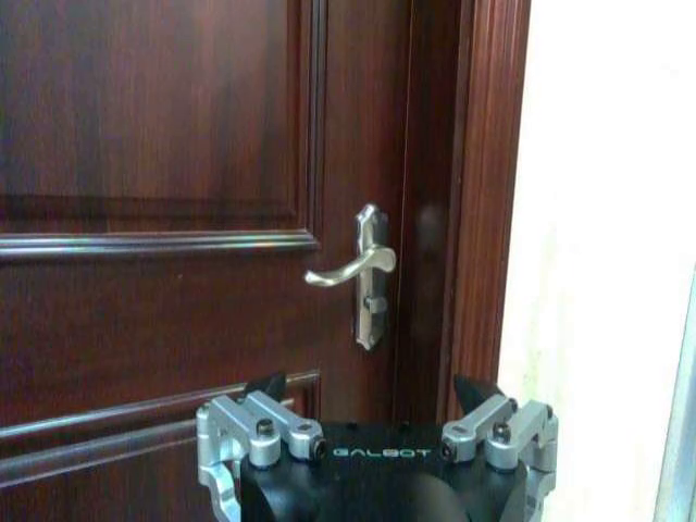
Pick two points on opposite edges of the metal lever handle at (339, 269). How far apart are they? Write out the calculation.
Physical span ~ 12.2 cm
Endpoints: (304, 278), (395, 255)
Span in pixels = sqrt((395 - 304)**2 + (278 - 255)**2) = 94 px
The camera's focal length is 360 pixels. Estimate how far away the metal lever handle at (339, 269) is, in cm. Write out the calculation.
Distance = focal length * physical span / span in pixels = 360 * 12.2 / 94 = 46.7 cm
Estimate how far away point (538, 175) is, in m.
0.479
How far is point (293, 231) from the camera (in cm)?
45.4
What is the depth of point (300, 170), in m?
0.448
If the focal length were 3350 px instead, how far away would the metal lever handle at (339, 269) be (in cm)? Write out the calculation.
Distance = focal length * physical span / span in pixels = 3350 * 12.2 / 94 = 434.8 cm
